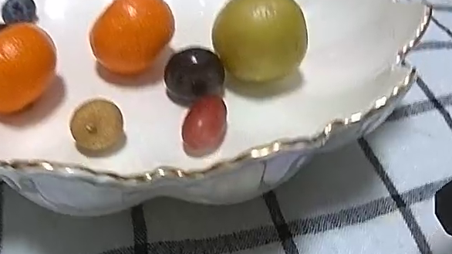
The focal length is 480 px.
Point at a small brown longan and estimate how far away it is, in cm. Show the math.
Pixel: (96, 125)
Endpoints: (89, 100), (107, 154)
Apparent size = sqrt((107 - 89)^2 + (154 - 100)^2) = 57 px
Real size: about 2.5 cm
Depth = focal length * real size / apparent size = 480 * 2.5 / 57 = 21.1 cm
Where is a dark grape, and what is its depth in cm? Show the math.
Pixel: (193, 72)
Endpoints: (165, 85), (222, 64)
Apparent size = sqrt((222 - 165)^2 + (85 - 64)^2) = 61 px
Real size: about 2.9 cm
Depth = focal length * real size / apparent size = 480 * 2.9 / 61 = 22.8 cm
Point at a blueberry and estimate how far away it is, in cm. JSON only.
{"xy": [19, 8], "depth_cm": 26.5}
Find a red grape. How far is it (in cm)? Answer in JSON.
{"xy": [203, 123], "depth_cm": 20.4}
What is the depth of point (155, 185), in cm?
13.7
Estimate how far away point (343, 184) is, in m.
0.210
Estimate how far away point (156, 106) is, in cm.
23.0
